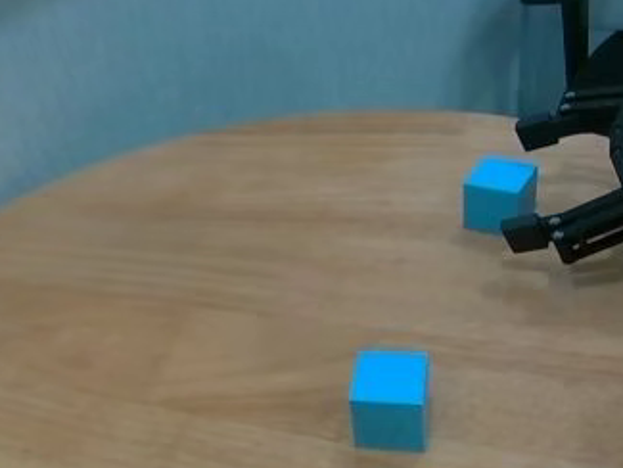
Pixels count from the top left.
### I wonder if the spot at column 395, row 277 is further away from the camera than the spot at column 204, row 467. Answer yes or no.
yes

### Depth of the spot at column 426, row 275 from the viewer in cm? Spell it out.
forty-two centimetres

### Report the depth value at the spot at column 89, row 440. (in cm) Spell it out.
thirty-five centimetres

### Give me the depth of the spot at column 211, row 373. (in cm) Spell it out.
thirty-eight centimetres

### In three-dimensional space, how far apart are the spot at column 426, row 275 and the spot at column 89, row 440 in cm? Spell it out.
twenty centimetres

